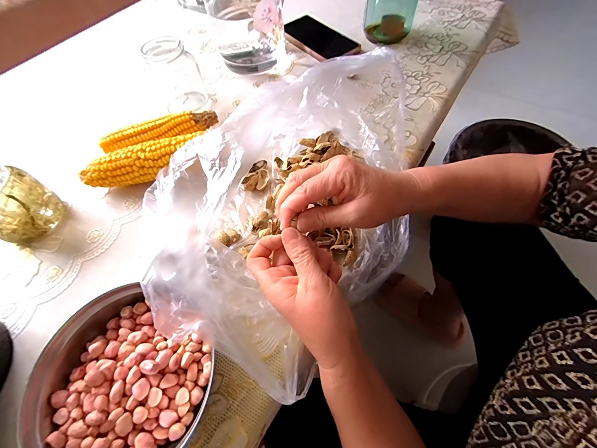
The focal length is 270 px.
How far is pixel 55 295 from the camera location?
29.7 centimetres

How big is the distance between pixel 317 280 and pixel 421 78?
0.424 m

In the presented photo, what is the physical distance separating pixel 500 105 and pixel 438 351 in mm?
1278

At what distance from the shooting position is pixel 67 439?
0.205 metres

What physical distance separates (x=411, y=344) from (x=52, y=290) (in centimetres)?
71.6

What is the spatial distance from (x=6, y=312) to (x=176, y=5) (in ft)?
2.405

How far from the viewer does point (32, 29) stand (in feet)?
3.446

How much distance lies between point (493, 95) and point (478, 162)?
4.587 ft

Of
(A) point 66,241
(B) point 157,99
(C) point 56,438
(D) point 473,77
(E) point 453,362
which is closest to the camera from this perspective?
(C) point 56,438

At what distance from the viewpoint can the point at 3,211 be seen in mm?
301

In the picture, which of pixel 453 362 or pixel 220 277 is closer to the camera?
pixel 220 277

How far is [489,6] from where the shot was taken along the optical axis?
58.8cm

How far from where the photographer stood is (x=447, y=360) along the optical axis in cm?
64.9

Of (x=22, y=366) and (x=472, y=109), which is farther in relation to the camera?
(x=472, y=109)

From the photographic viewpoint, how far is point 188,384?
22.7cm

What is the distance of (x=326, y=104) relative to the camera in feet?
1.105

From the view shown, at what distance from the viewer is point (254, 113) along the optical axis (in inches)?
10.49

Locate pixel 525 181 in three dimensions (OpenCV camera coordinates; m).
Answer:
(0.222, -0.041, 0.267)

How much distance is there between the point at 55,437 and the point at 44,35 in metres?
1.506

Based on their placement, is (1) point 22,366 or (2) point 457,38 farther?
(2) point 457,38

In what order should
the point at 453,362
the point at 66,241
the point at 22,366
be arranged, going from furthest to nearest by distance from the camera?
1. the point at 453,362
2. the point at 66,241
3. the point at 22,366

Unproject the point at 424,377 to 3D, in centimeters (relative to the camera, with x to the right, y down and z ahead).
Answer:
(30.2, 36.8, 65.7)

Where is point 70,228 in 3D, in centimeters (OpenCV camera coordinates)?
(-28.7, 0.5, 34.4)
